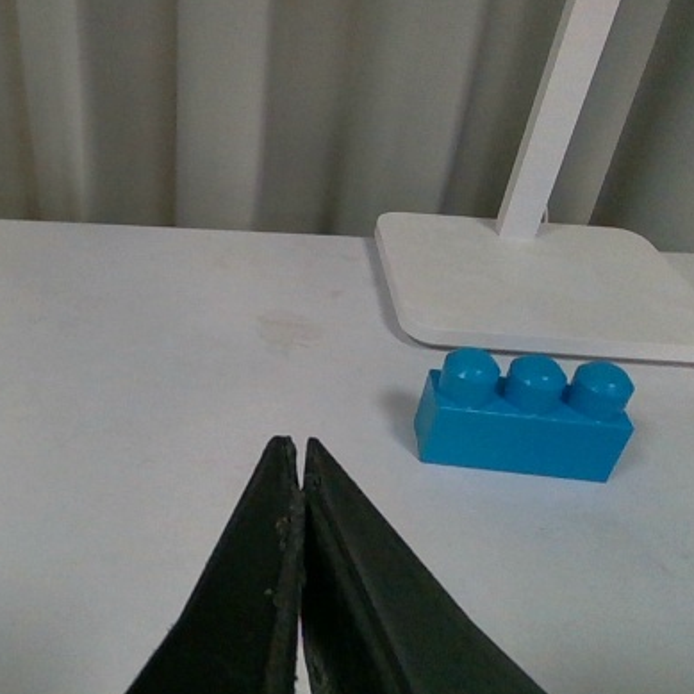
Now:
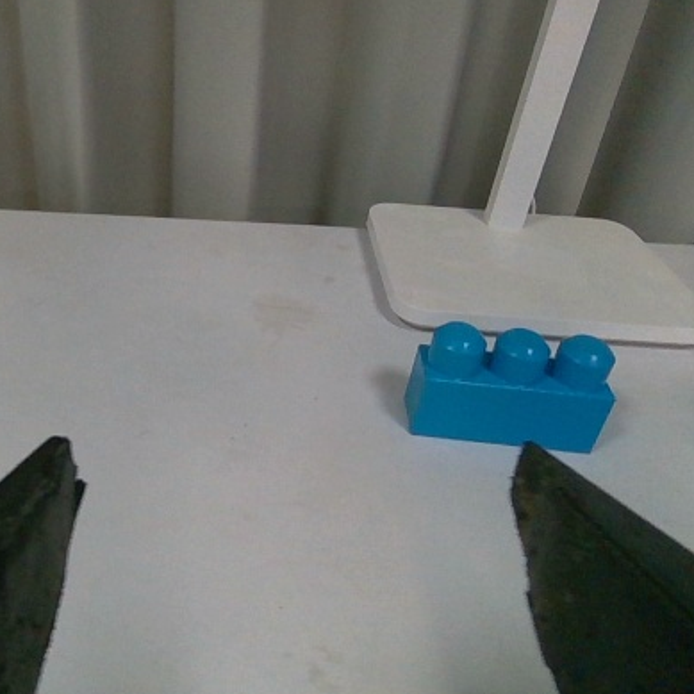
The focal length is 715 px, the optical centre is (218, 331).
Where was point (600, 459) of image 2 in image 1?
[616, 488]
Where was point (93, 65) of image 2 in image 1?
[94, 70]
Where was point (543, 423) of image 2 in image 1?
[557, 452]
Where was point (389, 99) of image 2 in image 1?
[398, 104]
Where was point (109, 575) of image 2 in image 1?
[109, 617]
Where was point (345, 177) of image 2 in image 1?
[352, 184]
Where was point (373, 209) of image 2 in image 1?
[382, 218]
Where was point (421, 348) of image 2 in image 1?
[433, 374]
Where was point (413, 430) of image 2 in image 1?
[422, 458]
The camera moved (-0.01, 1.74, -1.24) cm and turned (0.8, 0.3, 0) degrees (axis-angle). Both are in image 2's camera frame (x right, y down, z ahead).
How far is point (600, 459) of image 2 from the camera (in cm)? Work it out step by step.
Same point in image 1: (616, 488)
Lens distortion: small
Corrected for the turn = (616, 488) rotated by (-0.8, -0.3, 0) degrees = (612, 498)
Shift in y = 498 - 459 = 39 px
Pixels from centre = 498 - 331 = 167 px
Depth = (focal length × move down - pixels from centre × move ahead) / shift = (715 × 1.74 - 167 × (-1.24)) / 39 = (1244.1 - (-207.08)) / 39 = 1451.18 / 39 = 37.2 cm
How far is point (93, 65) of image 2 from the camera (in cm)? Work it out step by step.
Same point in image 1: (94, 70)
Lens distortion: small
Corrected for the turn = (94, 70) rotated by (-0.8, -0.3, 0) degrees = (91, 81)
Shift in y = 81 - 65 = 16 px
Pixels from centre = 81 - 331 = -250 px
Depth = (focal length × move down - pixels from centre × move ahead) / shift = (715 × 1.74 - (-250) × (-1.24)) / 16 = (1244.1 - 310) / 16 = 934.1 / 16 = 58.4 cm
